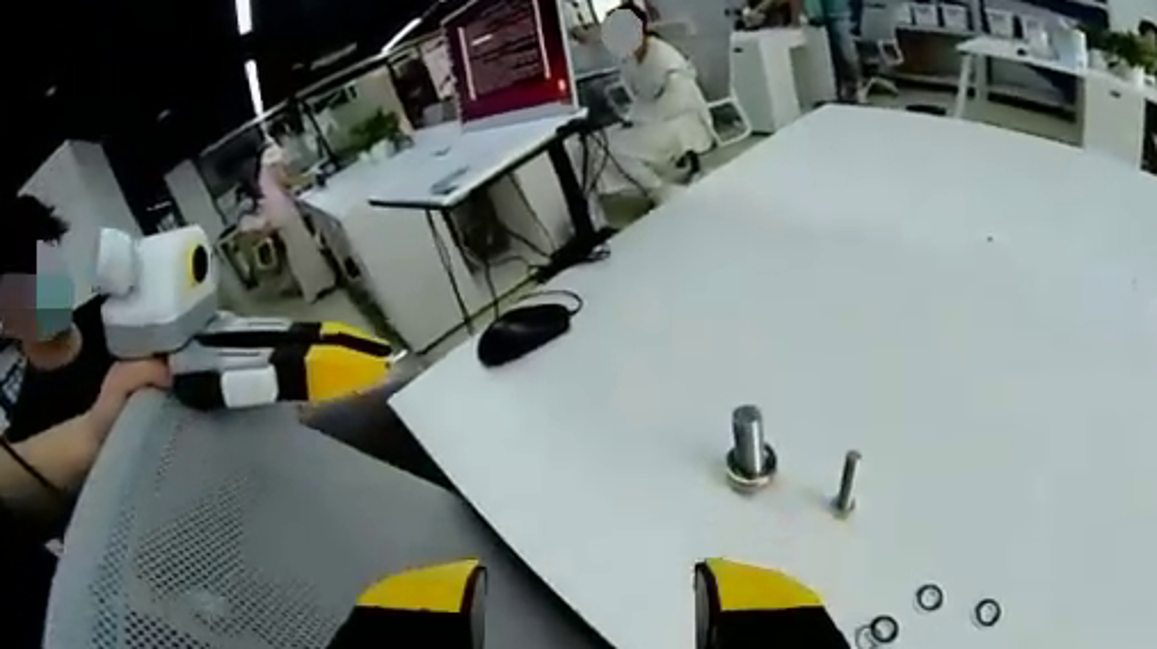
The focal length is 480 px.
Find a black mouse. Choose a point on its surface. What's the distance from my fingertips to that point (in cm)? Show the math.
Where the fingertips would meet: pixel (609, 552), depth ~ 12.8 cm
Black mouse: pixel (527, 327), depth ~ 53.3 cm
Ahead = object depth - fingertip depth = 53.3 - 12.8 = 40.5 cm
Right of the fingertips ~ -5.8 cm
Down from the fingertips ~ -8.6 cm
Distance = sqrt(ahead**2 + right**2 + down**2) = sqrt(40.5**2 + (-5.8)**2 + (-8.6)**2) = 41.8 cm
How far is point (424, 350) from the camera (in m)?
2.316
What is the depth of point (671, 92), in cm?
186.3
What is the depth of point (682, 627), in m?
0.255
